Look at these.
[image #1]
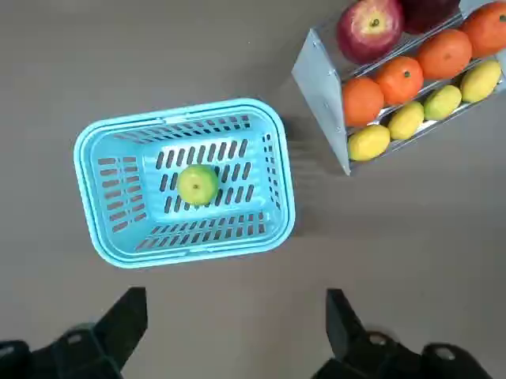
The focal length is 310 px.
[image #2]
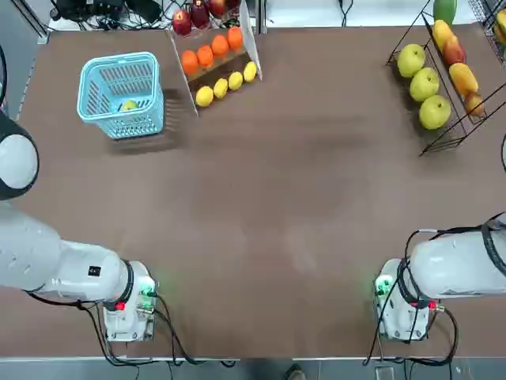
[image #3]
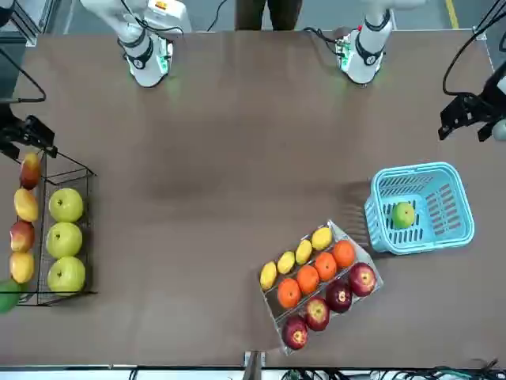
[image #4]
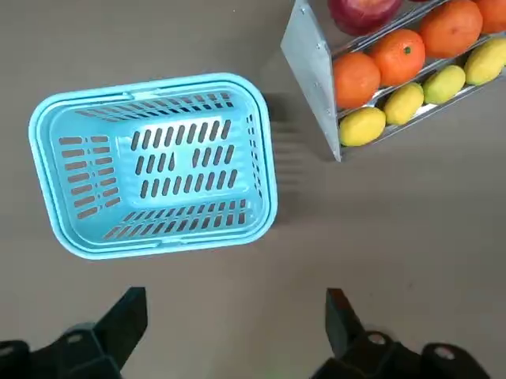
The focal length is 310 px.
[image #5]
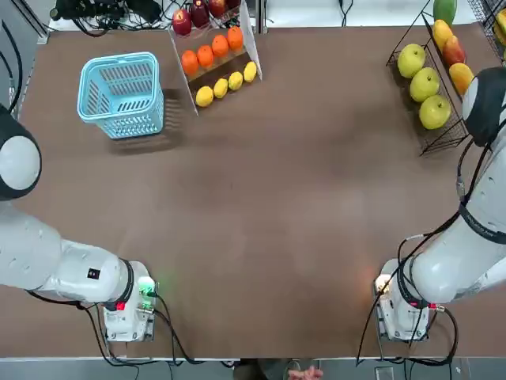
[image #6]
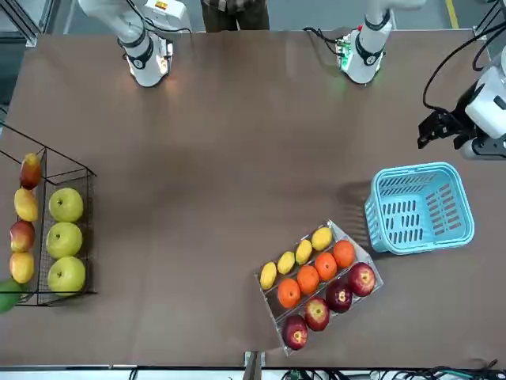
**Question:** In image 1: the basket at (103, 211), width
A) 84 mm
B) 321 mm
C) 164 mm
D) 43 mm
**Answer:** B) 321 mm

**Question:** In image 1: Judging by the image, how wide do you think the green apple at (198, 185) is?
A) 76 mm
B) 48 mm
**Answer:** A) 76 mm

